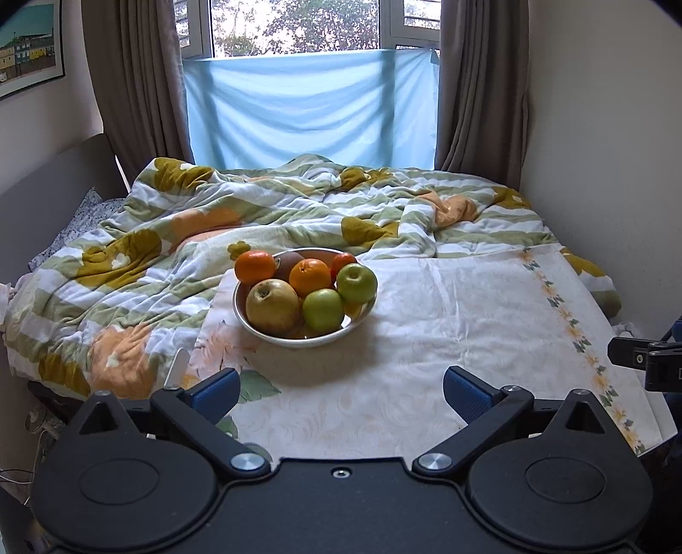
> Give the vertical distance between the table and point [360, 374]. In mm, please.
around 0 mm
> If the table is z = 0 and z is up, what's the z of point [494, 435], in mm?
around 230 mm
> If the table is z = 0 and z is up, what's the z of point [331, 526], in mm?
around 245 mm
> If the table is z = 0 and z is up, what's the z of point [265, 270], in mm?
around 57 mm
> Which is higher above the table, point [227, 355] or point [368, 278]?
point [368, 278]
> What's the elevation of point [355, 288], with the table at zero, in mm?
around 59 mm
